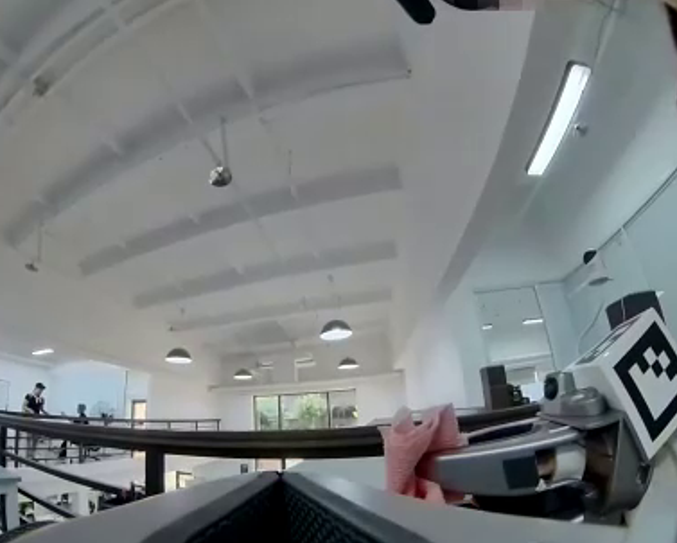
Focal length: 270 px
the cloth at (421, 450) distance from lens (feet) = 0.5
viewer distance to the spot at (302, 178) (feet) = 12.0
range to the spot at (139, 204) (feet) = 10.6
